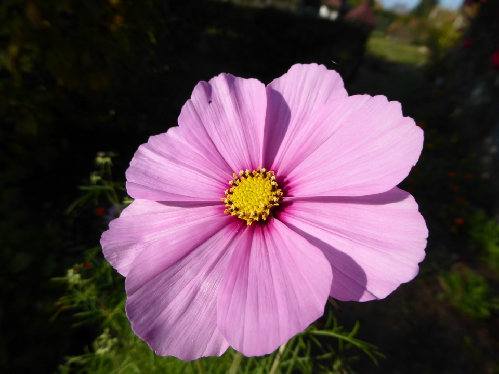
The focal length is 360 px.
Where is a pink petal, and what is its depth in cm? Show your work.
Position in the image: (364, 240)
Edges: (279, 212), (422, 260)
Size in pixels = √((422 - 279)² + (260 - 212)²) = 151 px
Real size ≈ 3.2 cm
Depth = focal length · real size / size in pixels = 360 · 3.2 / 151 = 7.6 cm
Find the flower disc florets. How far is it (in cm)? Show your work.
Position in the image: (252, 195)
Edges: (225, 213), (275, 178)
Size in pixels = √((275 - 225)² + (213 - 178)²) = 61 px
Real size ≈ 1.6 cm
Depth = focal length · real size / size in pixels = 360 · 1.6 / 61 = 9.4 cm
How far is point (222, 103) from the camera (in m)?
0.09
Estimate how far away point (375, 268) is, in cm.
7.4
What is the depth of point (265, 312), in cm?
7.1
